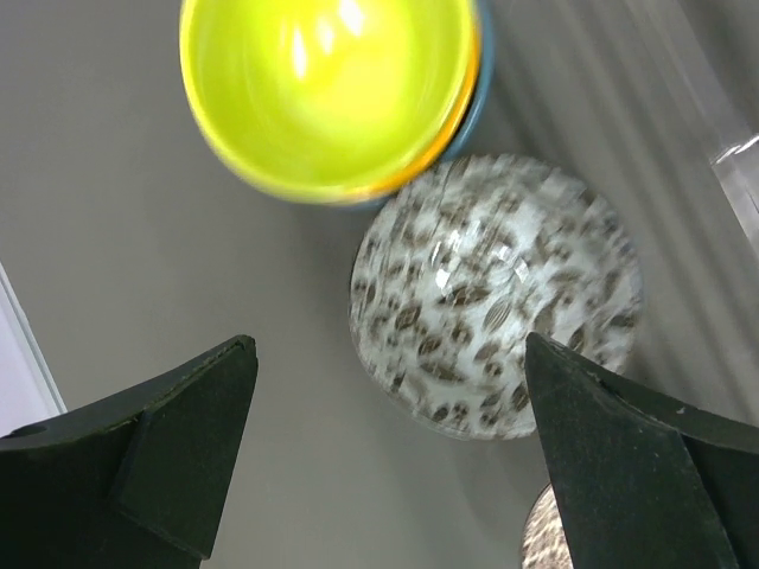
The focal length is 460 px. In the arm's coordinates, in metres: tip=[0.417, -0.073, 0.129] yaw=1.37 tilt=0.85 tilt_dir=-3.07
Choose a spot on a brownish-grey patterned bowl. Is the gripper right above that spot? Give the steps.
Brownish-grey patterned bowl: at (493, 249)
Spot straight below the gripper: (444, 310)
Gap right in the picture ~ 0.024 m
Gap up in the picture ~ 0.031 m
Picture right, in the arm's axes = (cos(yaw), sin(yaw)) = (cos(1.37), sin(1.37)) = (0.199, 0.980)
Picture up, in the arm's axes = (-sin(yaw), cos(yaw)) = (-0.980, 0.199)
Move = gap right * picture right + gap up * picture up = 0.024 * (0.199, 0.980) + 0.031 * (-0.980, 0.199) = (-0.026, 0.030) m
Target = tip + move = (0.417, -0.073) + (-0.026, 0.030) = (0.391, -0.043) m
Distance to move = sqrt((-0.026)**2 + 0.030**2) = 0.040 m
Lined up (within 0.02 m)? 0.040 >= 0.02, so no
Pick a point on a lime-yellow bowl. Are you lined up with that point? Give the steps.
Lime-yellow bowl: at (317, 97)
Spot straight below the gripper: (444, 310)
Gap right in the picture ~ -0.045 m
Gap up in the picture ~ 0.097 m
Picture right, in the arm's axes = (cos(yaw), sin(yaw)) = (cos(1.37), sin(1.37)) = (0.199, 0.980)
Picture up, in the arm's axes = (-sin(yaw), cos(yaw)) = (-0.980, 0.199)
Move = gap right * picture right + gap up * picture up = -0.045 * (0.199, 0.980) + 0.097 * (-0.980, 0.199) = (-0.104, -0.025) m
Target = tip + move = (0.417, -0.073) + (-0.104, -0.025) = (0.313, -0.098) m
Distance to move = sqrt((-0.104)**2 + (-0.025)**2) = 0.107 m
Lined up (within 0.02 m)? 0.107 >= 0.02, so no
